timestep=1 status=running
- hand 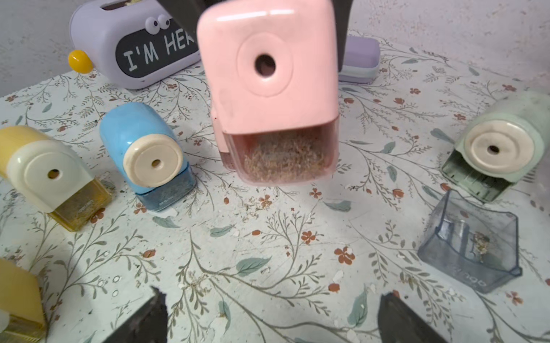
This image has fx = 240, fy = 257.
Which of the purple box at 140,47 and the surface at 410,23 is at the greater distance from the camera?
the surface at 410,23

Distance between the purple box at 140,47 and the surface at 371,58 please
14.0in

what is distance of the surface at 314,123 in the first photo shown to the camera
3.9in

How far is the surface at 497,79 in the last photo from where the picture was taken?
15.9in

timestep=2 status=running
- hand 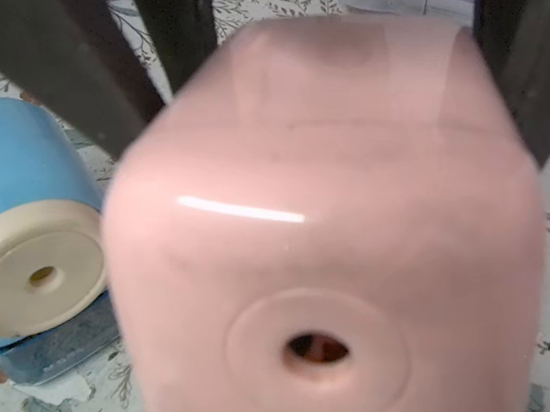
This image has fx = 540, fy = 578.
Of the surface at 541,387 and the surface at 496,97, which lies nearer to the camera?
the surface at 496,97

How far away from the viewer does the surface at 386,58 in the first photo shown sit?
18.1in

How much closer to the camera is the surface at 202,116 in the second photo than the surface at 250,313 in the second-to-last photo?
4.9in

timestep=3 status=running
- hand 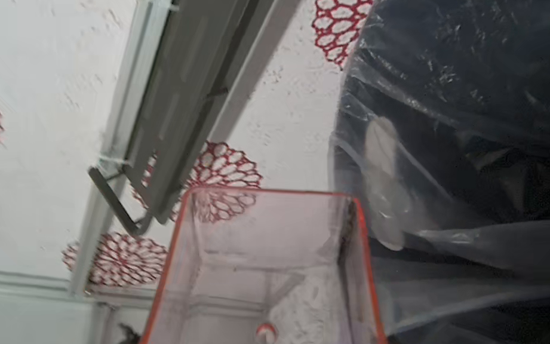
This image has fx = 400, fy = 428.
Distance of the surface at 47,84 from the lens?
18.4in

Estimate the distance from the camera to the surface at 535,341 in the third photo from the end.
7.0in

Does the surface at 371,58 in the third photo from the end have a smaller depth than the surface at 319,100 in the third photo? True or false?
true

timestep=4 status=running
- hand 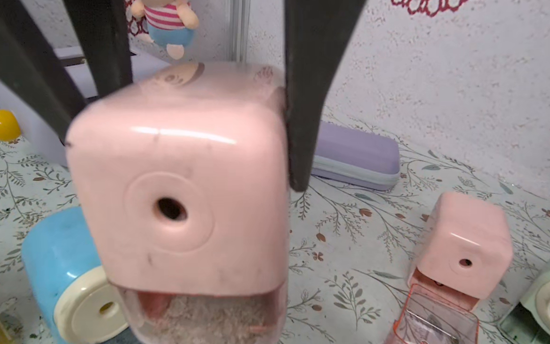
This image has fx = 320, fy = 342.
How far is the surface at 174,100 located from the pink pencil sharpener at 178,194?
0.8in

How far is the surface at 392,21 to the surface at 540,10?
7.8in

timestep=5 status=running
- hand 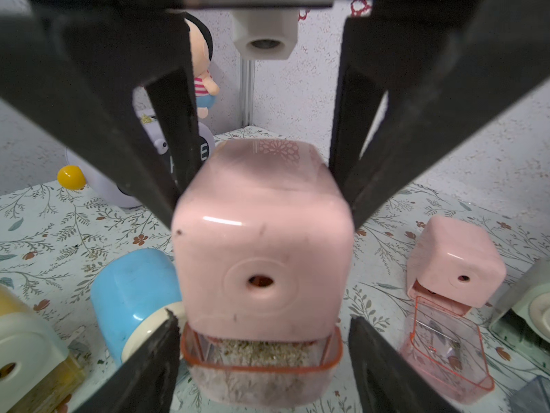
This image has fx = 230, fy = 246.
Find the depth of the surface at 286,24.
4.5in

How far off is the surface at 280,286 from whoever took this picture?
2.6in

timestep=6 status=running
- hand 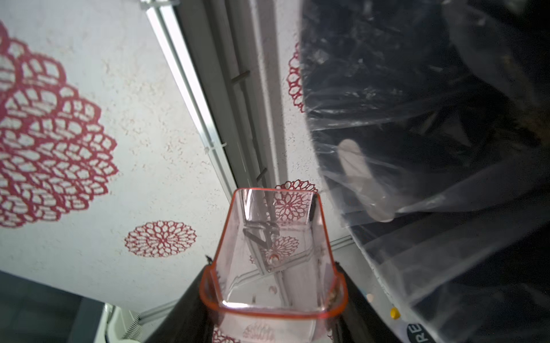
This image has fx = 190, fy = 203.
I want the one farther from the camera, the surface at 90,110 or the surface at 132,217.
the surface at 132,217

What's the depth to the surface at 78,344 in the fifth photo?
7.5in

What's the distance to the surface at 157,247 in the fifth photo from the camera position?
11.2in

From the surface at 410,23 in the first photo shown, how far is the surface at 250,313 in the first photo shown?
23.0in

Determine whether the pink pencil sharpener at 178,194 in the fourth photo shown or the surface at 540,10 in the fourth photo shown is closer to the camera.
the pink pencil sharpener at 178,194 in the fourth photo shown

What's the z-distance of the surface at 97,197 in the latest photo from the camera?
15.0in

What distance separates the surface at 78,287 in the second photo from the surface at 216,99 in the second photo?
5.7in

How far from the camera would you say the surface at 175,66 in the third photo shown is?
16.1in

